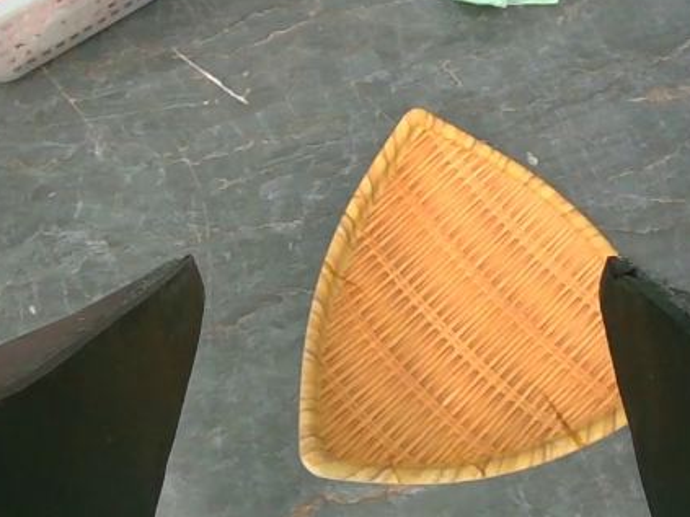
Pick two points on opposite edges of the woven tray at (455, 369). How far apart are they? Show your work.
Real span ≈ 20.3 cm
Opposite edges: (459, 480), (470, 137)
Apparent span = √((470 − 459)² + (480 − 137)²) = 343 px
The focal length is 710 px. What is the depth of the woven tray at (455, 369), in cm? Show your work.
Distance = focal length × real span / apparent span = 710 × 20.3 / 343 = 42.0 cm
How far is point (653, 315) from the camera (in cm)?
11.8
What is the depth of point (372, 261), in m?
0.431
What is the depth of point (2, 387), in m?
0.080
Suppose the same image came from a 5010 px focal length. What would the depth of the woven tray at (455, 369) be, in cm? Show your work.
Distance = focal length × real span / apparent span = 5010 × 20.3 / 343 = 296.5 cm
